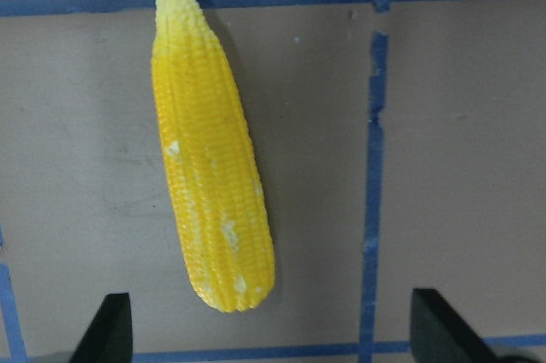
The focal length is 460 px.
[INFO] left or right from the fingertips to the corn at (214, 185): left
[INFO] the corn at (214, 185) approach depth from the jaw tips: 8.7 cm
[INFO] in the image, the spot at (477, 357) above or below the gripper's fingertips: below
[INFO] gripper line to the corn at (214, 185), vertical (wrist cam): 2.3 cm up
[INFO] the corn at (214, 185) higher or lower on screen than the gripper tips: higher
